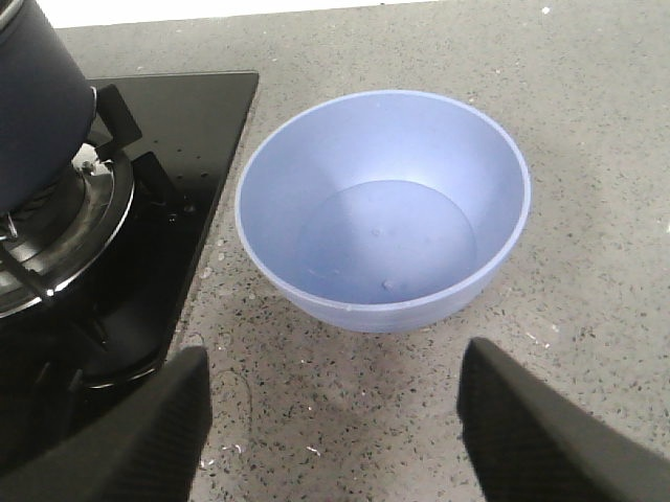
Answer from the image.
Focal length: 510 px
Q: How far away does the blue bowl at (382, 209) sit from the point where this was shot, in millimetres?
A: 329 mm.
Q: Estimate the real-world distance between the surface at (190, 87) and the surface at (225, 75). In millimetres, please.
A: 33 mm.
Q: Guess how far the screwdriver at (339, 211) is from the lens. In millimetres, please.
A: Not visible.
